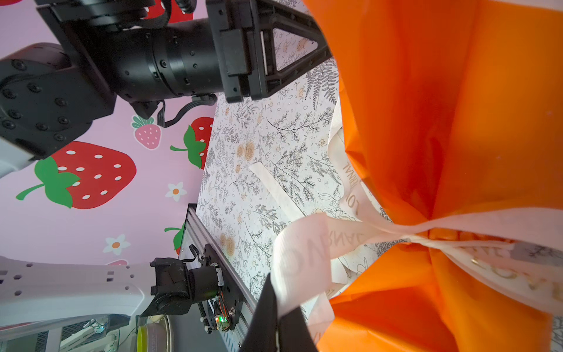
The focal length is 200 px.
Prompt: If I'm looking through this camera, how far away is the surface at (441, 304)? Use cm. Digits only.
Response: 12.9

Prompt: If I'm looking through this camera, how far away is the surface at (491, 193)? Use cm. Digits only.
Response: 10.3

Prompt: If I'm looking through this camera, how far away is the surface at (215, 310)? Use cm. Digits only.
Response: 42.4

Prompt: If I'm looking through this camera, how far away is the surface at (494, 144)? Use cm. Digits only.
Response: 10.0

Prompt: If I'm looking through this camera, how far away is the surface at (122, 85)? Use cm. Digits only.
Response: 17.0

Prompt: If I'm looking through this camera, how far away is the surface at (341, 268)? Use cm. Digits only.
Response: 23.3

